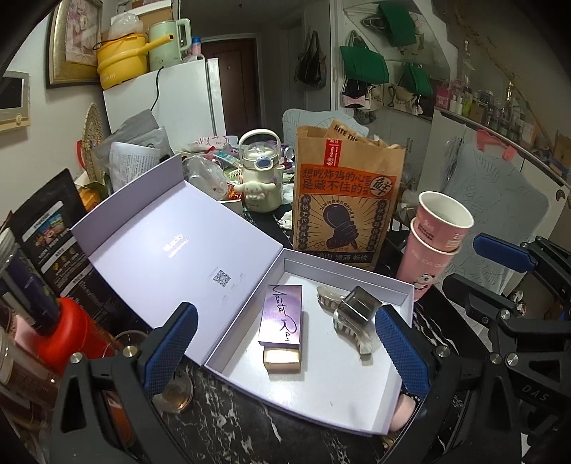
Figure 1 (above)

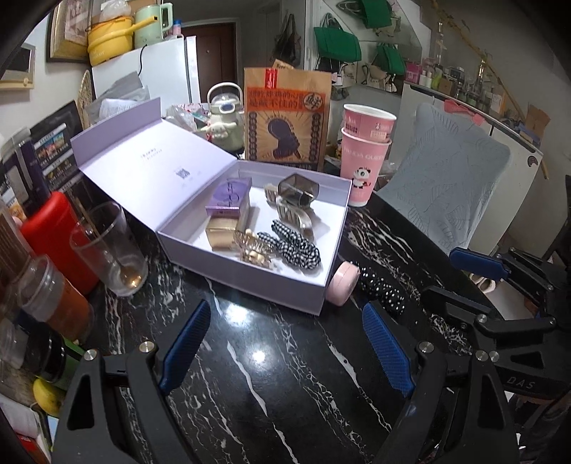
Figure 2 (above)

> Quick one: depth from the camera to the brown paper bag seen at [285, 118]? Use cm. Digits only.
34.5
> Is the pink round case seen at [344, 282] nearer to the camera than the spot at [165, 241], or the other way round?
pink round case seen at [344, 282]
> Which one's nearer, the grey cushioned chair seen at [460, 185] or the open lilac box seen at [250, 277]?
open lilac box
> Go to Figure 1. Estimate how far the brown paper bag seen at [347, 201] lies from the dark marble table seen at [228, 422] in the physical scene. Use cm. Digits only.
34.3
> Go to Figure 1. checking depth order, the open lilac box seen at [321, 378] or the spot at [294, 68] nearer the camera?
open lilac box seen at [321, 378]
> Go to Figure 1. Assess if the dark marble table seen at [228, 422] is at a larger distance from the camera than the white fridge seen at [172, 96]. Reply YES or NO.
NO
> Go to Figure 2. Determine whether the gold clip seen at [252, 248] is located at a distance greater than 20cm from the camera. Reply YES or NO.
YES
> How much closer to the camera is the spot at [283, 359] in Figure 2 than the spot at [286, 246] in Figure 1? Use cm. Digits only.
23.9
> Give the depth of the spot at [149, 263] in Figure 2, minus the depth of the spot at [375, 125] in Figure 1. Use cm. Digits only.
-154.8
